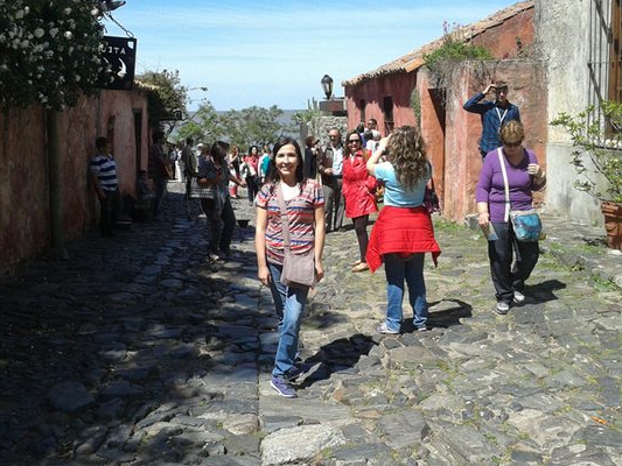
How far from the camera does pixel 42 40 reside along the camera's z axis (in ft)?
27.5

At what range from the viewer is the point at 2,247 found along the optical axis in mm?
8649

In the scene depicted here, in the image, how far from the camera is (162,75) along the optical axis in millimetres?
21436

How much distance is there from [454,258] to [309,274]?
4.95m

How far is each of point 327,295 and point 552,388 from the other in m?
3.37

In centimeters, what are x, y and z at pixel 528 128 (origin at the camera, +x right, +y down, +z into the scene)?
(315, -152, 1188)

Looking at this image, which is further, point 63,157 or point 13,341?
point 63,157

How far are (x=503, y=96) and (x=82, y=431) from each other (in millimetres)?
6209

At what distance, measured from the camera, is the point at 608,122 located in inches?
395

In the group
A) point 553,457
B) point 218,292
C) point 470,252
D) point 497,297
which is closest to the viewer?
point 553,457

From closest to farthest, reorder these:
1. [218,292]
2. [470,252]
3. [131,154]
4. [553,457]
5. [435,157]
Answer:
[553,457] < [218,292] < [470,252] < [435,157] < [131,154]

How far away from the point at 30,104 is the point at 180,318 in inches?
132

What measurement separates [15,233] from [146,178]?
8.69 metres

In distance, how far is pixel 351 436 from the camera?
4.50 metres

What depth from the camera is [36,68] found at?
7.94 metres

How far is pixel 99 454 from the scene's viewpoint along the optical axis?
434cm

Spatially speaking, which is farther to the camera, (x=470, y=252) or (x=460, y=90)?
(x=460, y=90)

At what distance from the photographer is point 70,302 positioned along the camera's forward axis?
7.69 metres

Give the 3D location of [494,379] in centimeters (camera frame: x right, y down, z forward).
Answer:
(119, 95, 534)

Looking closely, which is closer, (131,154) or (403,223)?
(403,223)

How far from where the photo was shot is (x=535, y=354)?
5.79 meters

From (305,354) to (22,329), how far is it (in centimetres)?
239

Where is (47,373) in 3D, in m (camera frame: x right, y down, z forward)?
(-1.80, 0.96, 5.61)
